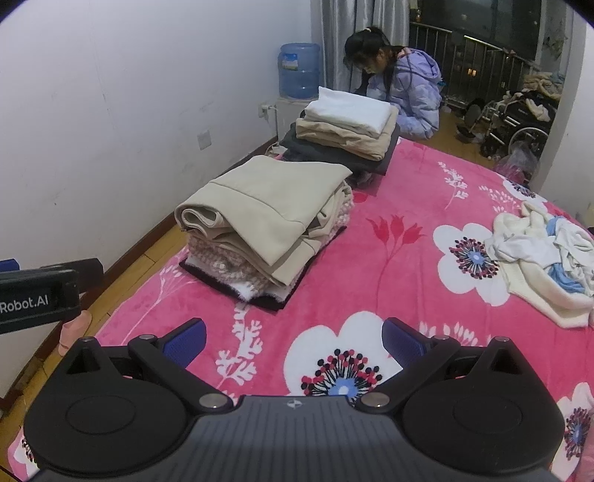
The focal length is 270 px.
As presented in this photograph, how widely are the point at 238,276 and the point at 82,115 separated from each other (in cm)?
88.1

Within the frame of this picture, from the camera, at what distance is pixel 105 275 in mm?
1038

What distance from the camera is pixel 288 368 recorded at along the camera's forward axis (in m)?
0.38

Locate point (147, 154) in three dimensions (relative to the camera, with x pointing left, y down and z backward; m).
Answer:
(0.634, -0.437, -1.013)

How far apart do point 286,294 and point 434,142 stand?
2.10m

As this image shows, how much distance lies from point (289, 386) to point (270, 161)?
1.426 ft

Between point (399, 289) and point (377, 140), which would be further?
point (377, 140)

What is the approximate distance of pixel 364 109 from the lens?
601mm

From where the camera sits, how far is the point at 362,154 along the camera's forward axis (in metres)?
0.59

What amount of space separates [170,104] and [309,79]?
0.88 m

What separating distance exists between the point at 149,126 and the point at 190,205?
0.86 meters

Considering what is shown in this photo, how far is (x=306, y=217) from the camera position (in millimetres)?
428

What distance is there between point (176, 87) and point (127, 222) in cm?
64.0

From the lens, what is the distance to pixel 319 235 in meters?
0.45

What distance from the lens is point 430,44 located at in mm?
2103

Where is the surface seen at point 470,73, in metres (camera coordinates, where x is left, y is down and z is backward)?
(-1.919, -1.998, -2.085)

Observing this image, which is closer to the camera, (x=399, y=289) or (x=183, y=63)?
(x=399, y=289)

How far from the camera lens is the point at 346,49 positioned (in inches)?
37.98

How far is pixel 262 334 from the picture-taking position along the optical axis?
1.378 ft

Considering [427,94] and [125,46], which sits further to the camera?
[427,94]

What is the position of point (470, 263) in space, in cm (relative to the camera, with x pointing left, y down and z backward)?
(-37.1, 1.6, -50.5)

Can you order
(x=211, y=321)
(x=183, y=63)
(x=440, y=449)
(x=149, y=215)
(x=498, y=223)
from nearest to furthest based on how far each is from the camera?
(x=440, y=449) < (x=211, y=321) < (x=498, y=223) < (x=183, y=63) < (x=149, y=215)

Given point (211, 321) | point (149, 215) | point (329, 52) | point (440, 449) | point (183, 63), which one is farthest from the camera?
point (329, 52)
